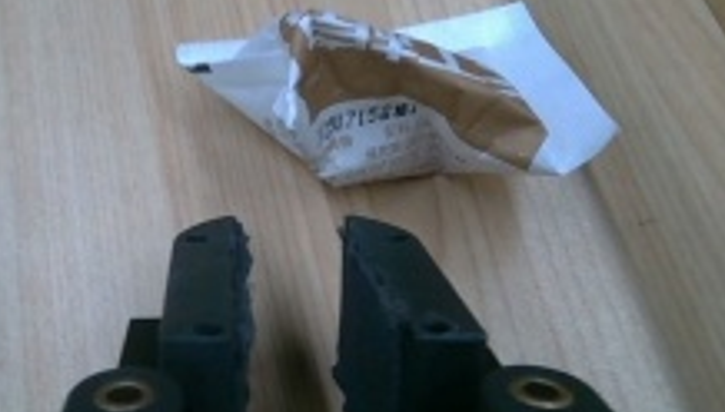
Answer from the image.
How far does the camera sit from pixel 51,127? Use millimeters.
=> 127 millimeters
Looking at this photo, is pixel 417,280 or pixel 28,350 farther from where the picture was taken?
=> pixel 28,350
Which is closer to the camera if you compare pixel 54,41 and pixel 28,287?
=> pixel 28,287
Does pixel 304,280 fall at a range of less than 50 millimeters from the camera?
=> no
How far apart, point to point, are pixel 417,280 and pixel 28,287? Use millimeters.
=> 69 millimeters
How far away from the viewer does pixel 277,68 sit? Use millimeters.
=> 103 millimeters
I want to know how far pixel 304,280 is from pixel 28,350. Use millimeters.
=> 46 millimeters
